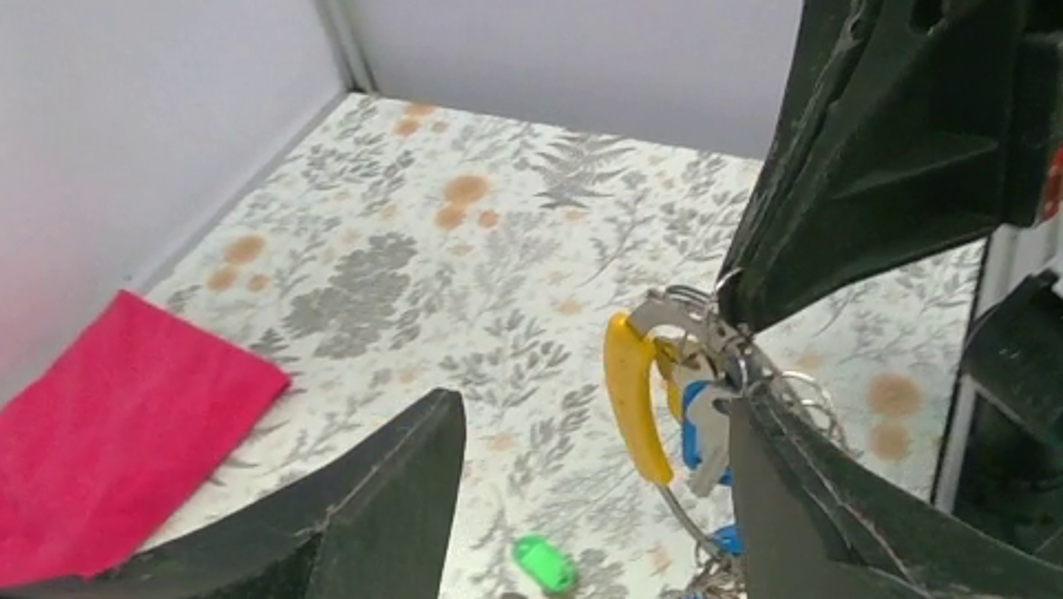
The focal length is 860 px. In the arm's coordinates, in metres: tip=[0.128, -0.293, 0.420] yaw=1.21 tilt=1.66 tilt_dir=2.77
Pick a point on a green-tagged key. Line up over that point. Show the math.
Green-tagged key: pixel (546, 566)
Spot straight below the gripper: below the picture
Gap right in the picture ≈ -0.079 m
Gap up in the picture ≈ 0.183 m
Picture right, in the arm's axes = (cos(yaw), sin(yaw)) = (cos(1.21), sin(1.21)) = (0.353, 0.936)
Picture up, in the arm's axes = (-sin(yaw), cos(yaw)) = (-0.936, 0.353)
Move = gap right × picture right + gap up × picture up = -0.079 × (0.353, 0.936) + 0.183 × (-0.936, 0.353) = (-0.199, -0.009) m
Target = tip + move = (0.128, -0.293) + (-0.199, -0.009) = (-0.071, -0.302) m
Distance to move = √((-0.199)² + (-0.009)²) = 0.199 m
Already lined up (within 0.02 m)? 0.199 ≥ 0.02, so no
